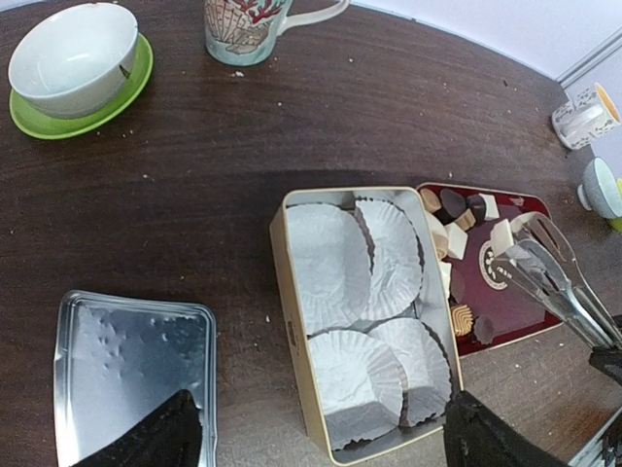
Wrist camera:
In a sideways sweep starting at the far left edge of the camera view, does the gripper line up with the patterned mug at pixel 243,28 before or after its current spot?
Before.

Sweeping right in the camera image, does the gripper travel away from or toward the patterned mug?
Away from.

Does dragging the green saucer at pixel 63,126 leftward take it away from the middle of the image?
Yes.

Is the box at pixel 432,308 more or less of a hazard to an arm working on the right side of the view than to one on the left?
More.

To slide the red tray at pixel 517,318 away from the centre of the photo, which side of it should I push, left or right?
Left.

